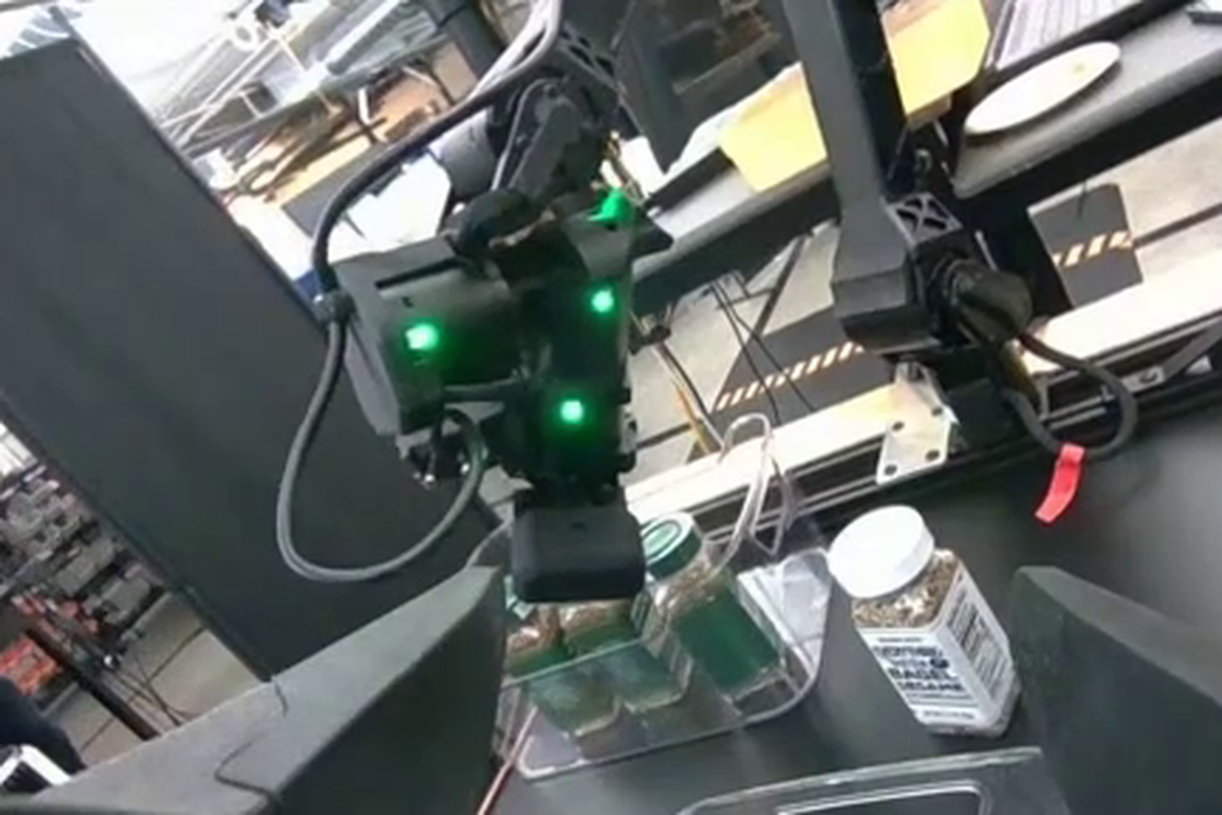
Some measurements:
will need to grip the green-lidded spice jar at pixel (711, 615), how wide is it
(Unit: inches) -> 1.7 in, roughly.
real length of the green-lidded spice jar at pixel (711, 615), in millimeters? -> Approximately 112 mm.
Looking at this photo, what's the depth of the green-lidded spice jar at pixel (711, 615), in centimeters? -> 50.3 cm.
